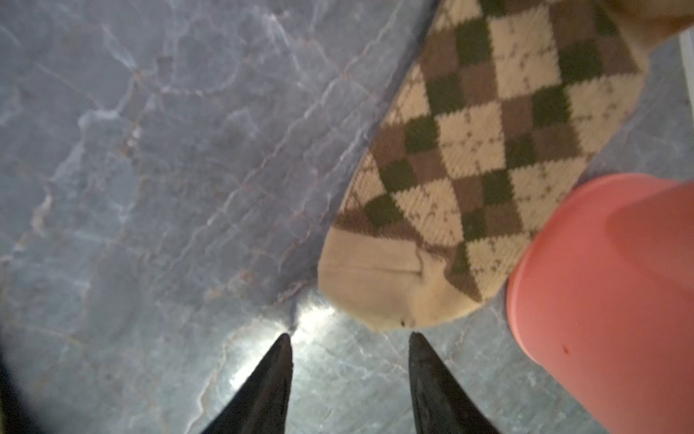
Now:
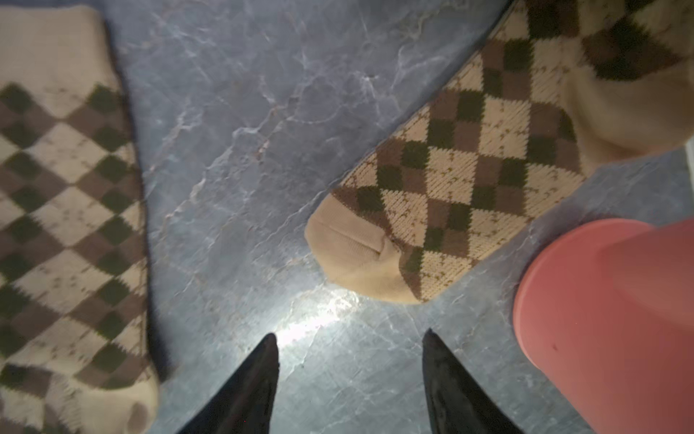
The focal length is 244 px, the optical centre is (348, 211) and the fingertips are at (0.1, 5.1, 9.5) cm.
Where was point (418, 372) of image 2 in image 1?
[403, 397]
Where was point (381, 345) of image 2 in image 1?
[352, 375]
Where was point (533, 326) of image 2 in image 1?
[530, 318]
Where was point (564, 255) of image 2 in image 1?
[563, 229]
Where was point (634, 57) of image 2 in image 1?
out of view
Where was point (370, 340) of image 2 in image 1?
[337, 373]
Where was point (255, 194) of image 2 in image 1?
[137, 208]
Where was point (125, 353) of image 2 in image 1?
out of view
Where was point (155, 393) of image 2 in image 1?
out of view
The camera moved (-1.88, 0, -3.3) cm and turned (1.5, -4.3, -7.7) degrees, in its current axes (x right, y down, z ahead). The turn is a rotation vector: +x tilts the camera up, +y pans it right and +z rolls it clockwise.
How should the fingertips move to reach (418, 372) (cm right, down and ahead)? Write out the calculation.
Same point in image 1: (403, 397)
Lens distortion: small
Without the rotation = (403, 397) rotated by (-1.5, 4.3, 7.7) degrees = (397, 418)
Parallax in y = 418 - 372 = 46 px
Pixels from centre = 418 - 211 = 207 px
Depth = (focal length * move down - pixels from centre * move ahead) / parallax = (244 * 0 - 207 * (-3.3)) / 46 = (0 - (-683.1)) / 46 = 683.1 / 46 = 14.8 cm
Right of the camera ~ 4.3 cm
Down from the camera ~ 9.2 cm
From the fingertips = (right, down, depth) - fingertips = (4.3, 9.2, 14.8) - (0.1, 5.1, 9.5) = (4.2, 4.1, 5.3) cm
Between the fingers? no
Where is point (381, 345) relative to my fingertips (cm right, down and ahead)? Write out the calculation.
Same point in image 1: (352, 375)
Lens distortion: small
Without the rotation = (352, 375) rotated by (-1.5, 4.3, 7.7) degrees = (348, 385)
Parallax in y = 385 - 345 = 40 px
Pixels from centre = 385 - 211 = 174 px
Depth = (focal length * move down - pixels from centre * move ahead) / parallax = (244 * 0 - 174 * (-3.3)) / 40 = (0 - (-574.2)) / 40 = 574.2 / 40 = 14.4 cm
Right of the camera ~ 1.9 cm
Down from the camera ~ 7.5 cm
From the fingertips = (right, down, depth) - fingertips = (1.9, 7.5, 14.4) - (0.1, 5.1, 9.5) = (1.8, 2.4, 4.9) cm
Between the fingers? no
